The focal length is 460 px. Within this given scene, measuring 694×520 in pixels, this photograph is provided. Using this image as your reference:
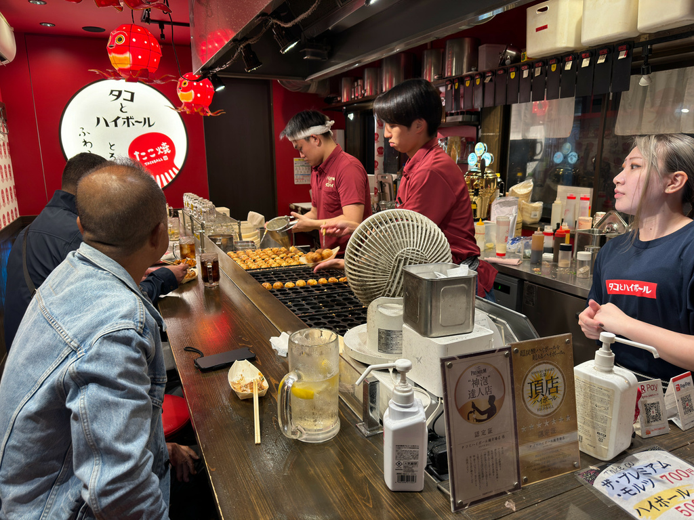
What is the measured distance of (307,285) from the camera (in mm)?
2301

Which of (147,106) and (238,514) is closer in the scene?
(238,514)

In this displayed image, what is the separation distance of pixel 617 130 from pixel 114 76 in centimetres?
414

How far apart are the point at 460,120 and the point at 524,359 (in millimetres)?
3944

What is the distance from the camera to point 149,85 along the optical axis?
255 inches

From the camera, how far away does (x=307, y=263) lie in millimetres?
2672

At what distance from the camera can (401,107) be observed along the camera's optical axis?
214 centimetres

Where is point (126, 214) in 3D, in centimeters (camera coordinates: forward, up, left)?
(103, 10, 50)

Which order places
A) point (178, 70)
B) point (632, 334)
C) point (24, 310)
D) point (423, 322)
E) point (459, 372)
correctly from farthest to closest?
point (178, 70) > point (24, 310) > point (632, 334) > point (423, 322) > point (459, 372)

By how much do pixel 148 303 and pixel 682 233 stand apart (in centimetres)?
159

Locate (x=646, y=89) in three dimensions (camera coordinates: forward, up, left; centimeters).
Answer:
(306, 115, -201)

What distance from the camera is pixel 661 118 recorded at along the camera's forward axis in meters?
3.00

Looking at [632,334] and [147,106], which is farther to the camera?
[147,106]

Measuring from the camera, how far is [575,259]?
10.4 feet

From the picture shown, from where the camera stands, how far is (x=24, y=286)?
6.63 feet

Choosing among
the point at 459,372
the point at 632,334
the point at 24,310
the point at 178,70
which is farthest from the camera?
the point at 178,70

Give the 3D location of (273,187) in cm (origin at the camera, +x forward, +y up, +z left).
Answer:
(741, 118, 120)

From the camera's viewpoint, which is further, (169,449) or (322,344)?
(169,449)

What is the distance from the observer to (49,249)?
79.7 inches

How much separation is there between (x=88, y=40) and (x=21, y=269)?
522 centimetres

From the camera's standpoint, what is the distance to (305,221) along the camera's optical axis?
3160mm

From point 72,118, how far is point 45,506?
6.44 m

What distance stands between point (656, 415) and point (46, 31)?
279 inches
